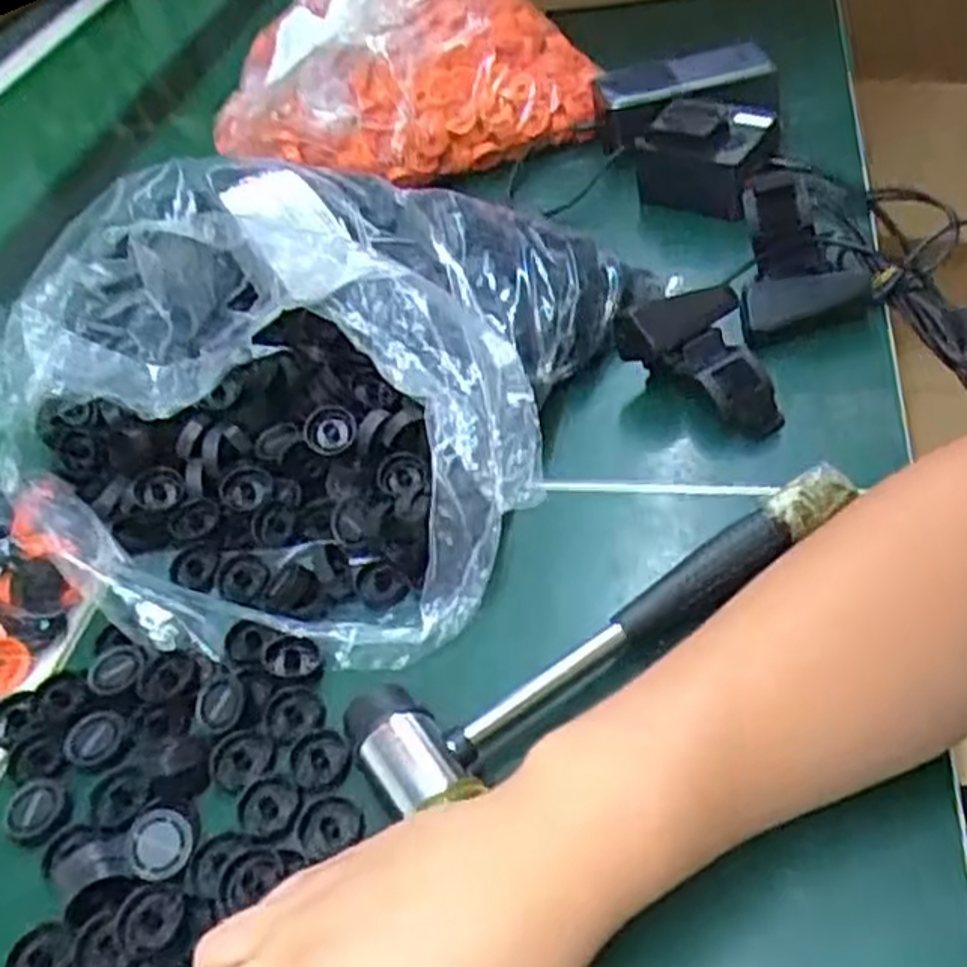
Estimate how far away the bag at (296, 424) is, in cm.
52.3
